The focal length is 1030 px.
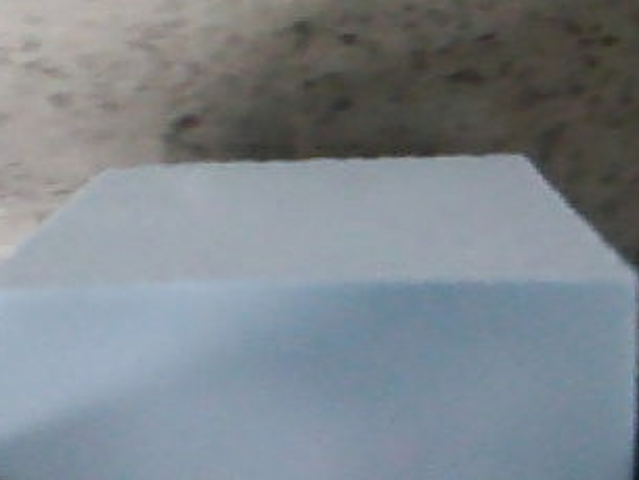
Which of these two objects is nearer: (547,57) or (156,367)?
(156,367)

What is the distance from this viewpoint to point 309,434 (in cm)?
9.4

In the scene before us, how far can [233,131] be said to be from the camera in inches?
6.22

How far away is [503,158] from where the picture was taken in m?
0.143

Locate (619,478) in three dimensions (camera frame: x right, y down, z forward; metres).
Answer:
(0.026, 0.021, 0.094)

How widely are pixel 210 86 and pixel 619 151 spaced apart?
0.204 ft

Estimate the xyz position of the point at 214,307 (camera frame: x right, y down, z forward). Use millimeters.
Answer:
(-9, 6, 92)

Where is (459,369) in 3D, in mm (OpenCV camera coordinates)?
(12, 11, 92)

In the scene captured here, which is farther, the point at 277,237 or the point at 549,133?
the point at 549,133

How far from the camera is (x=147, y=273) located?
96mm

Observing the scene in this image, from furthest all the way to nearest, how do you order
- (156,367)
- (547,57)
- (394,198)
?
1. (547,57)
2. (394,198)
3. (156,367)

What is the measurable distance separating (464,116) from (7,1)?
0.237ft

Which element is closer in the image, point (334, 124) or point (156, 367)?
point (156, 367)

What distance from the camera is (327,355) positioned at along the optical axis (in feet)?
0.304

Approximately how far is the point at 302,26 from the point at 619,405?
0.082 metres

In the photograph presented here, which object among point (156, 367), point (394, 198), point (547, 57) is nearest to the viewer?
point (156, 367)

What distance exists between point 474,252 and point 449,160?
0.045 metres

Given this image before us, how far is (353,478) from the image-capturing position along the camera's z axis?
9.5 cm

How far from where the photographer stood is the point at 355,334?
9.2 centimetres

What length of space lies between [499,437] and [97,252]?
4.2 cm

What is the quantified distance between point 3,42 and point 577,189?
91 millimetres

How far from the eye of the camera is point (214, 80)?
156 millimetres

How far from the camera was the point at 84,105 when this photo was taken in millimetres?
159
